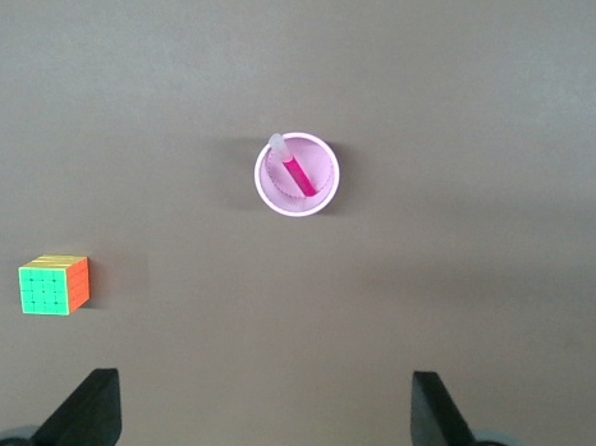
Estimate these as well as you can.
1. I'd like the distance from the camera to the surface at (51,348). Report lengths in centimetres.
69.1 cm.
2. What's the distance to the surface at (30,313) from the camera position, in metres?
0.682 m.
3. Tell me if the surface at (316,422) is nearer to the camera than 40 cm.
No.
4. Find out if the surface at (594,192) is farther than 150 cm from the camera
No.
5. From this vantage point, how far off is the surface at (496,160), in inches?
24.1 in.
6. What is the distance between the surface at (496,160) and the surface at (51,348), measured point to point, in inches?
25.5 in.
